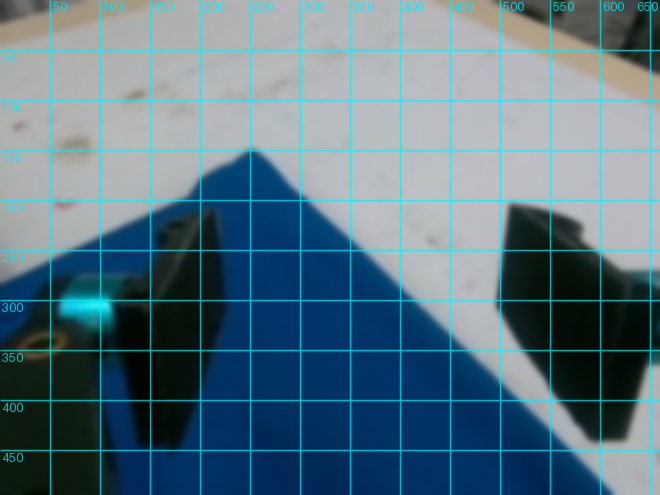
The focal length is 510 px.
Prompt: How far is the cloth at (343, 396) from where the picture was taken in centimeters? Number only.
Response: 20.5

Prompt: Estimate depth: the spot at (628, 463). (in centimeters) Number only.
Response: 19.1

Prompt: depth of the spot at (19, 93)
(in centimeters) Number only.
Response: 36.1

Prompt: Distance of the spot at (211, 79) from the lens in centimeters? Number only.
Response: 37.3

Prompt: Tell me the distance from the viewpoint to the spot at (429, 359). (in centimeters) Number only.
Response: 21.4

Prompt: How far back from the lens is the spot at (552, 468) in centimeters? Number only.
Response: 18.5

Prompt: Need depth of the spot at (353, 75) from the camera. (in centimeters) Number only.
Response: 37.8

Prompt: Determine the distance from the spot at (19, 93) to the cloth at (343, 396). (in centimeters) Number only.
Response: 33.2

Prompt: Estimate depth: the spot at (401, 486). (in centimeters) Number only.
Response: 18.2

